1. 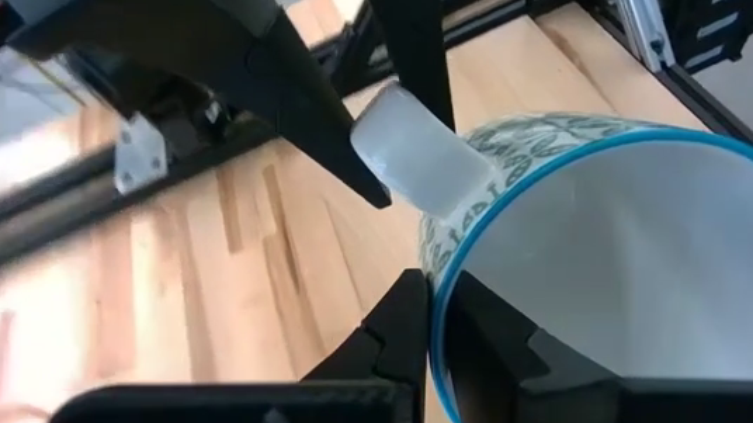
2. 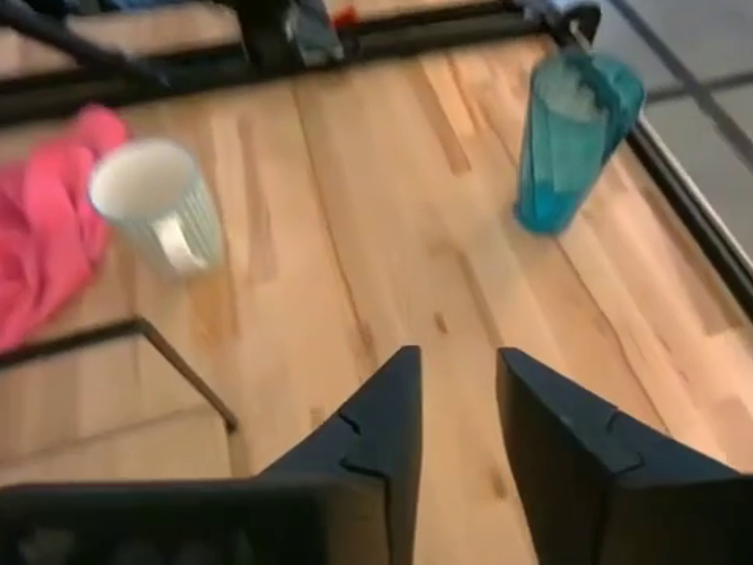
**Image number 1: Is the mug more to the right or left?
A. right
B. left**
A

